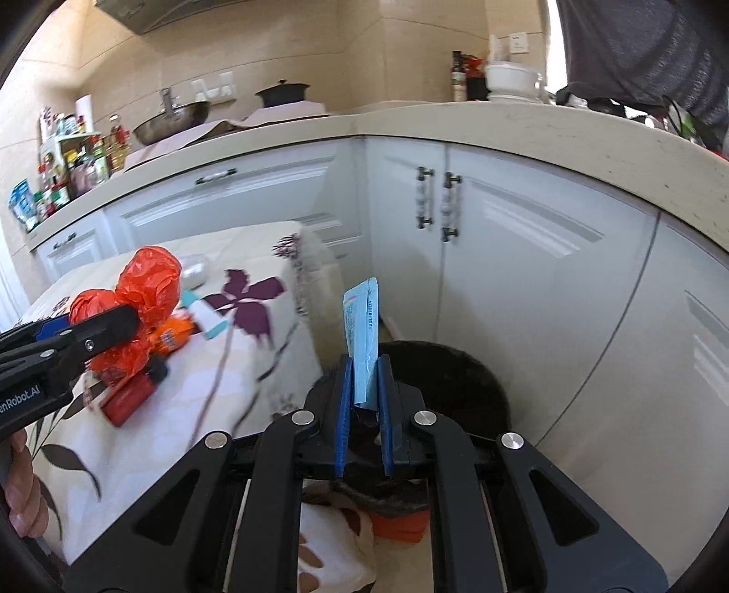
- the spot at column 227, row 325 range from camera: 224 mm
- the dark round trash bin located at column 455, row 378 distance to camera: 423 mm
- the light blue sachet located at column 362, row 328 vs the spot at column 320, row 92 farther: the spot at column 320, row 92
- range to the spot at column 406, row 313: 769 mm
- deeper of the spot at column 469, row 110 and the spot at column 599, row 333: the spot at column 469, row 110
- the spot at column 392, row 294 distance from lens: 843 mm
